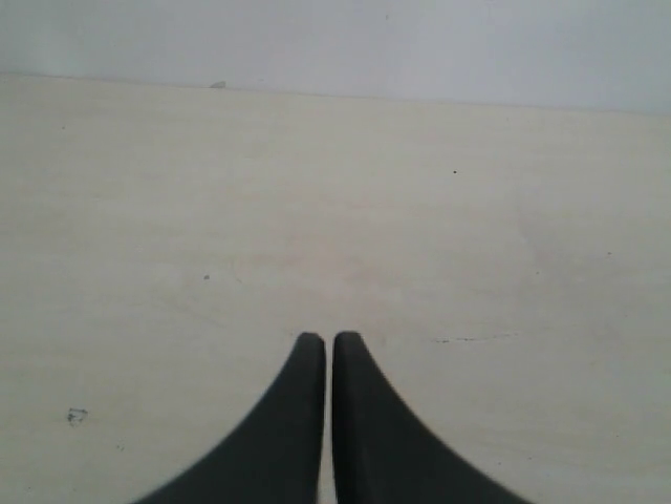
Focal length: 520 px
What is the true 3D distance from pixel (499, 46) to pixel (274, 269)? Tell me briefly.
Roughly 39 cm in a straight line.
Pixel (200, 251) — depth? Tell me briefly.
Close to 41 cm.
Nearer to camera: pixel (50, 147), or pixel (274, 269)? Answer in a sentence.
Pixel (274, 269) sits closer.
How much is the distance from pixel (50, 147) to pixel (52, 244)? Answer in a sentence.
It's about 17 cm.
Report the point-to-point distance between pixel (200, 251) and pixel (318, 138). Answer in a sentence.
It comes to 22 cm.
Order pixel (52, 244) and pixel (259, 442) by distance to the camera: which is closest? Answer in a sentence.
It looks like pixel (259, 442) is nearer.
